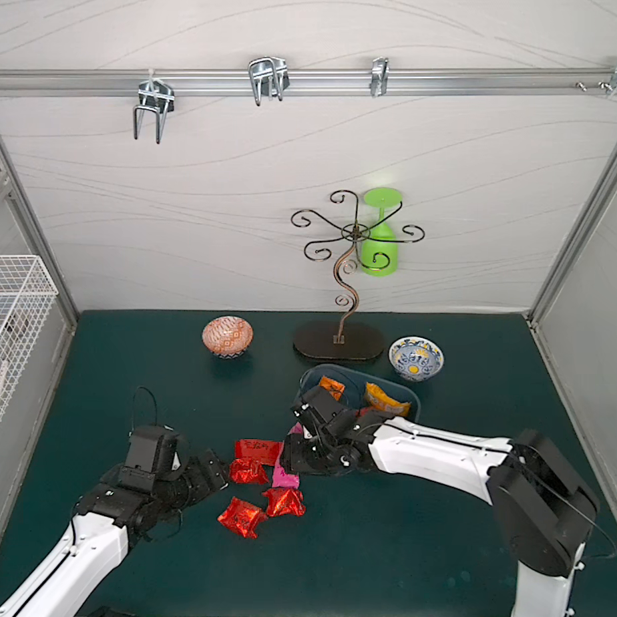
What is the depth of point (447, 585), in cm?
83.2
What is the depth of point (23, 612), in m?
0.45
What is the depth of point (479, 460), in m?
0.54
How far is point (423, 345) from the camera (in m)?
1.13
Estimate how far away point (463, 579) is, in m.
0.84
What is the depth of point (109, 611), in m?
0.68
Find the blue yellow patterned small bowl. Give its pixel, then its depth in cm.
(420, 358), 113.5 cm
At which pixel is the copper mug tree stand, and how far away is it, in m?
(338, 340), 1.171 m
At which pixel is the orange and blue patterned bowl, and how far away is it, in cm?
(227, 336), 117.7 cm
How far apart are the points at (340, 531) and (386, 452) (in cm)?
32.0
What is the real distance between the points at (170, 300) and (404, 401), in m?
0.63
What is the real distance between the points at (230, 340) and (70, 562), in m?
0.72
